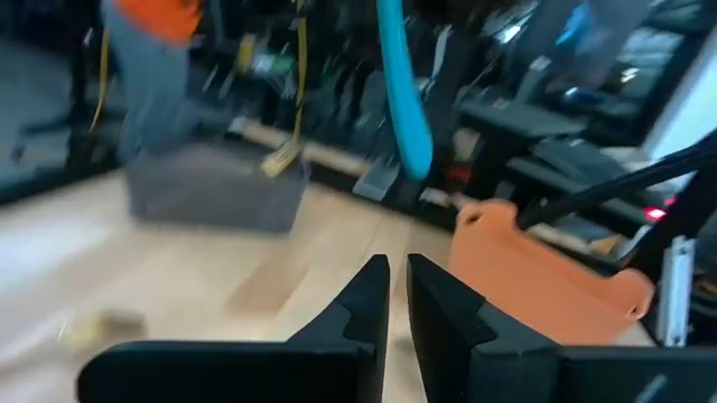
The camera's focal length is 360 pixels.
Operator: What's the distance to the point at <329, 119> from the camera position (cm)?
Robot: 327.5 cm.
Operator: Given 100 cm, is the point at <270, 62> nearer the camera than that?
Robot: no
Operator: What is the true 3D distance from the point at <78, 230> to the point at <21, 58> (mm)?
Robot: Best guess: 4121 mm.
